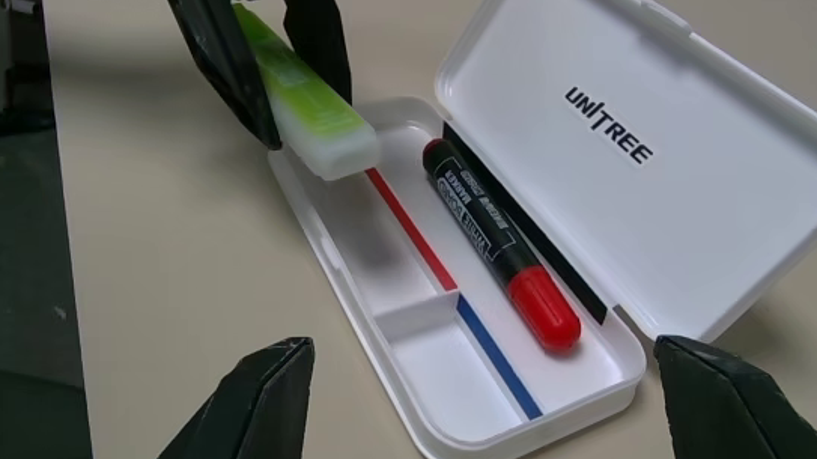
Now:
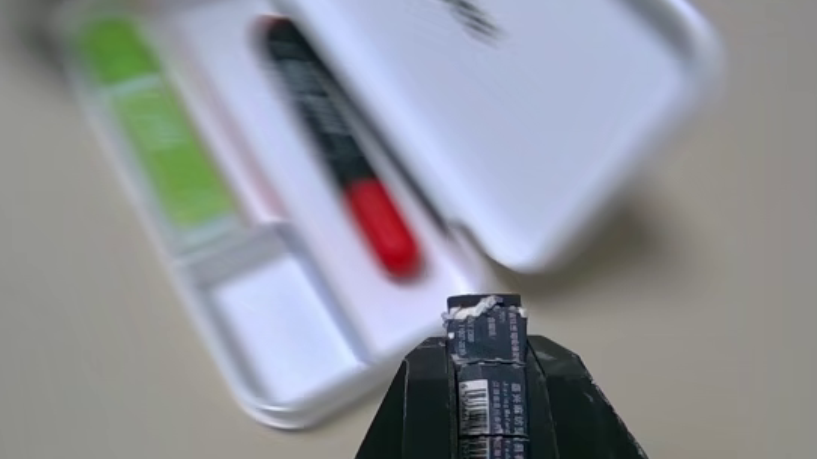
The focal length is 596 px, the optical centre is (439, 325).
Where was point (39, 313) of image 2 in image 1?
[235, 353]
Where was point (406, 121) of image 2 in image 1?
[561, 225]
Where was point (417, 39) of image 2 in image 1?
[575, 161]
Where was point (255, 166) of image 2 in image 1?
[426, 251]
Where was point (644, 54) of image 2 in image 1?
[801, 170]
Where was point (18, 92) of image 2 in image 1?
[225, 181]
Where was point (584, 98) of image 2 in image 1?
[742, 205]
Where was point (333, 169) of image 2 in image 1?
[498, 257]
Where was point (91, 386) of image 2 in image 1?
hidden
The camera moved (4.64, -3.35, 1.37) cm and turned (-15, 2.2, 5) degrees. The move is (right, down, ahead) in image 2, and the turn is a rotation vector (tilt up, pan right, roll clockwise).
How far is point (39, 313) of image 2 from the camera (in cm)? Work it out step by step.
Same point in image 1: (235, 353)
Lens distortion: small
Corrected for the turn = (235, 353) rotated by (15, -2.2, -5) degrees = (201, 214)
Shift in x = 201 − 39 = 162 px
Pixels from centre = 201 − 439 = -238 px
Depth = (focal length × move right − pixels from centre × move ahead) ÷ shift = (596 × 4.64 − (-238) × 1.37) ÷ 162 = (2765.44 − (-326.06)) ÷ 162 = 3091.5 ÷ 162 = 19.1 cm
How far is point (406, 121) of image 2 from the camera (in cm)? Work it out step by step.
Same point in image 1: (561, 225)
Lens distortion: small
Corrected for the turn = (561, 225) rotated by (15, -2.2, -5) degrees = (530, 44)
Shift in x = 530 − 406 = 124 px
Pixels from centre = 530 − 439 = 91 px
Depth = (focal length × move right − pixels from centre × move ahead) ÷ shift = (596 × 4.64 − 91 × 1.37) ÷ 124 = (2765.44 − 124.67) ÷ 124 = 2640.77 ÷ 124 = 21.3 cm
